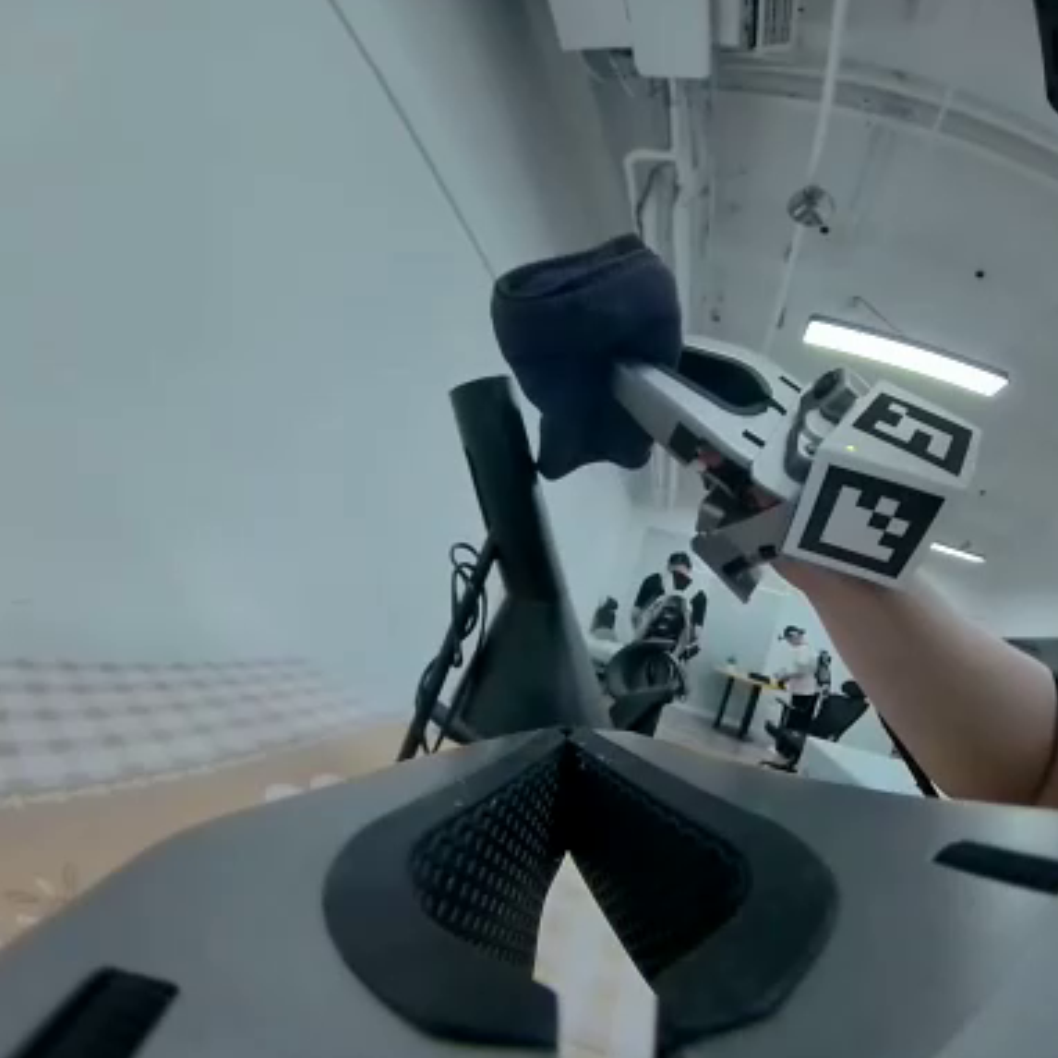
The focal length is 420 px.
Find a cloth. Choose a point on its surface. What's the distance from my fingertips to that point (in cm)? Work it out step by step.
Where the fingertips would meet: pixel (593, 714), depth ≈ 11.0 cm
Cloth: pixel (585, 347), depth ≈ 21.2 cm
Ahead = object depth - fingertip depth = 21.2 - 11.0 = 10.2 cm
Right of the fingertips ≈ 0.3 cm
Down from the fingertips ≈ -14.6 cm
Distance = √(ahead² + right² + down²) = √(10.2² + 0.3² + (-14.6)²) = 17.8 cm
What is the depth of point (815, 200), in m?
1.284
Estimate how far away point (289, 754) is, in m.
0.549
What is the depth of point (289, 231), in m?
0.694
